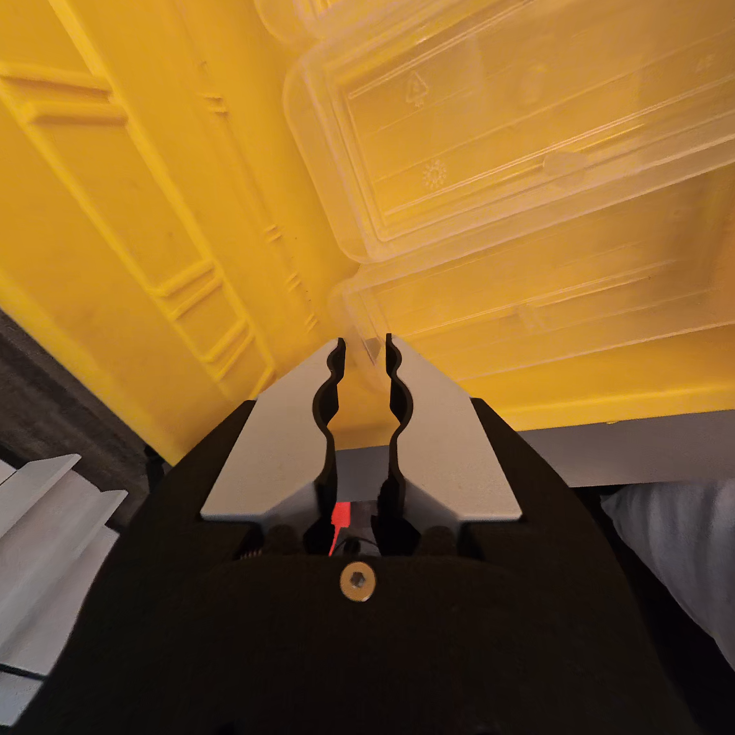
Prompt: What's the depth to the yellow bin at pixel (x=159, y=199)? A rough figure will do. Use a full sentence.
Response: In this image, the depth of the yellow bin at pixel (x=159, y=199) is roughly 9cm.

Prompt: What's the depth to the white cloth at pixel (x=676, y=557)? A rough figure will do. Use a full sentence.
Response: In this image, the depth of the white cloth at pixel (x=676, y=557) is roughly 36cm.

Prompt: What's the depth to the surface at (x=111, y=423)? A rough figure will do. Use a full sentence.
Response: In this image, the depth of the surface at (x=111, y=423) is roughly 148cm.

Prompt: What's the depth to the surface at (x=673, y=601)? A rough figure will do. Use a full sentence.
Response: In this image, the depth of the surface at (x=673, y=601) is roughly 38cm.

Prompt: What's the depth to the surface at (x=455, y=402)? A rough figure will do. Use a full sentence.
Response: In this image, the depth of the surface at (x=455, y=402) is roughly 9cm.

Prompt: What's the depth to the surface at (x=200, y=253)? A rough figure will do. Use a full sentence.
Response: In this image, the depth of the surface at (x=200, y=253) is roughly 10cm.

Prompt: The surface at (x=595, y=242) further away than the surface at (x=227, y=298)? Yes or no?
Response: yes

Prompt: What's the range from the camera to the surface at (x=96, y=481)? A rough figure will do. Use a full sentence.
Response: Seen from the camera, the surface at (x=96, y=481) lies at a depth of 186cm.

